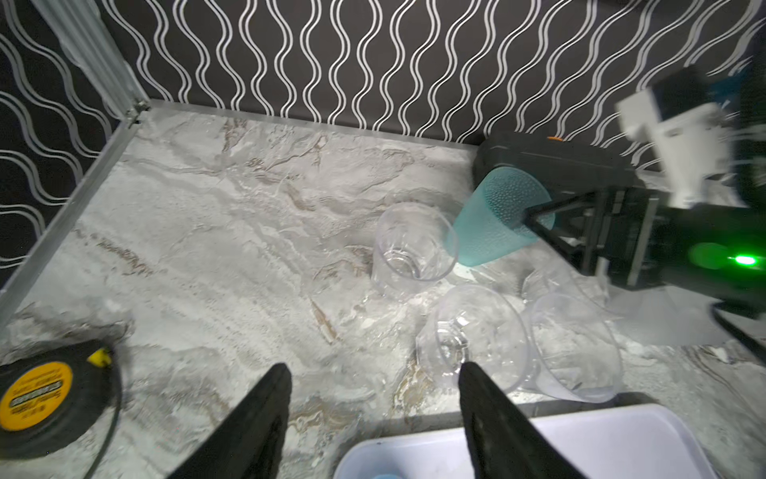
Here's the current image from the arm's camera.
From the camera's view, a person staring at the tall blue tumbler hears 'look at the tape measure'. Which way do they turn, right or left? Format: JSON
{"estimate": "left"}
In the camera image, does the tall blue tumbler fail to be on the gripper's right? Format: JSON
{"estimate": "no"}
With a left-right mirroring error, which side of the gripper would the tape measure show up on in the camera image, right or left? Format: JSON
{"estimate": "right"}
